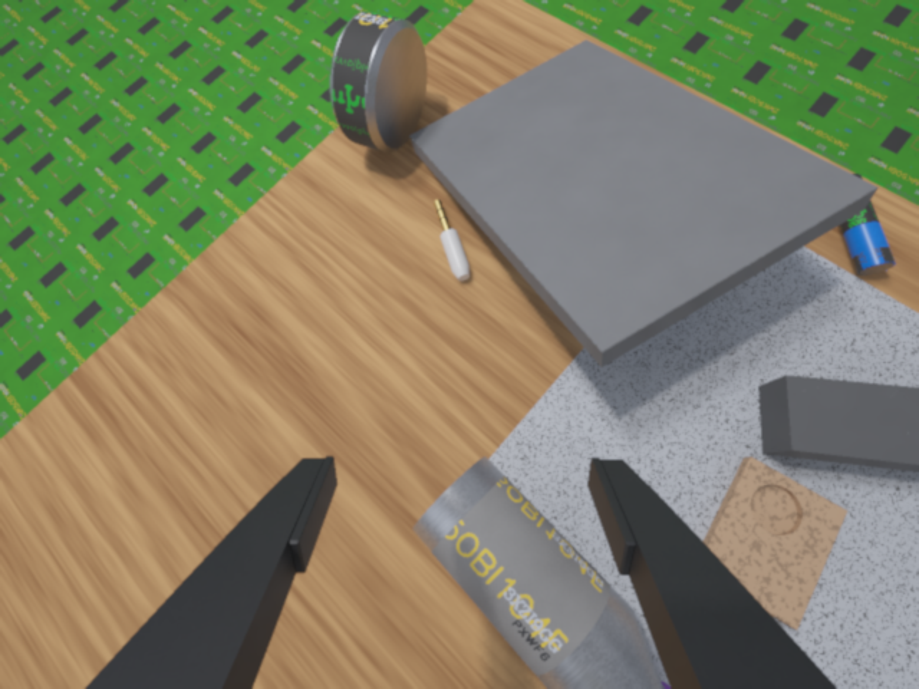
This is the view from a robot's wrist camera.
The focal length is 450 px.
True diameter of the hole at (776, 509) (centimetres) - 3 centimetres
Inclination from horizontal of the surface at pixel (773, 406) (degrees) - 90 deg
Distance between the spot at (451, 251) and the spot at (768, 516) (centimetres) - 25 centimetres
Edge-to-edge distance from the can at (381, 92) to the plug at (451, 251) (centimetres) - 5 centimetres
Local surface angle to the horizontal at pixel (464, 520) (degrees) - 3 deg
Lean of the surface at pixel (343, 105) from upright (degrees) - 25 deg
